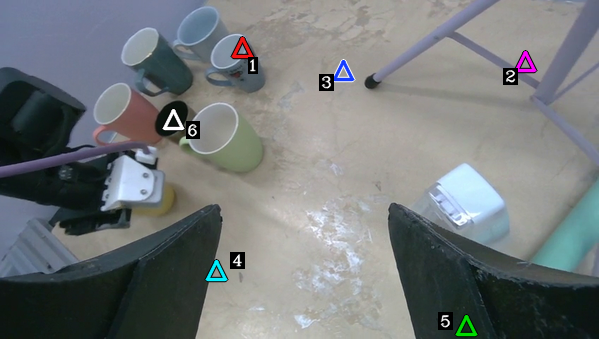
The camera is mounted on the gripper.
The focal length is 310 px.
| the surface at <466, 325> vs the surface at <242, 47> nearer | the surface at <466, 325> |
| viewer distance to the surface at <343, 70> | 52 cm |
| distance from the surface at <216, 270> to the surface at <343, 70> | 38 cm |
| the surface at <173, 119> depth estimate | 52 cm |
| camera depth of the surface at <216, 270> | 46 cm |
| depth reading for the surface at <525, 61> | 42 cm |
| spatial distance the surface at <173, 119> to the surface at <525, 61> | 54 cm |
